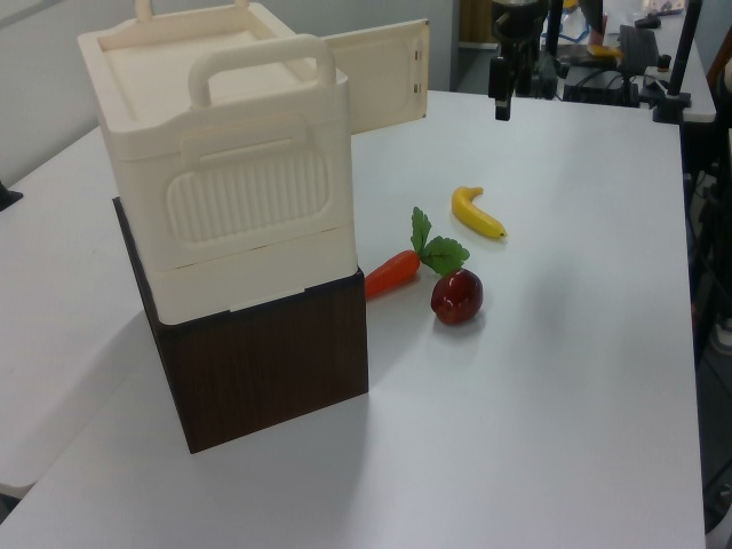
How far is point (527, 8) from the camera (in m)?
0.971
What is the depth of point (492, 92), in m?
1.014
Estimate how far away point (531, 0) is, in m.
0.947
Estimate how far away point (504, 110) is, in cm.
104.2
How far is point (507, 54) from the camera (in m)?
1.005
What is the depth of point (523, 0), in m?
0.946
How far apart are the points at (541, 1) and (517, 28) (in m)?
0.055
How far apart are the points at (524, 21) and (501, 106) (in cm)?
12.6
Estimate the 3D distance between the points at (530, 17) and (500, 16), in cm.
4.1
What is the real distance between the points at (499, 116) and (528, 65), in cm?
10.1
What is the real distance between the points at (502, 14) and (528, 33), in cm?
4.6
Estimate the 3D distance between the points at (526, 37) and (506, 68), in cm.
5.3
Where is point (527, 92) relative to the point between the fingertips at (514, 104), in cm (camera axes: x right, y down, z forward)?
2.7, -2.5, 2.2
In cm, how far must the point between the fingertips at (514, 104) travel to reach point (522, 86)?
4.4
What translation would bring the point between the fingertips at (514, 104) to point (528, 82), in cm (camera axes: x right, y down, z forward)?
2.6, -3.7, 1.1
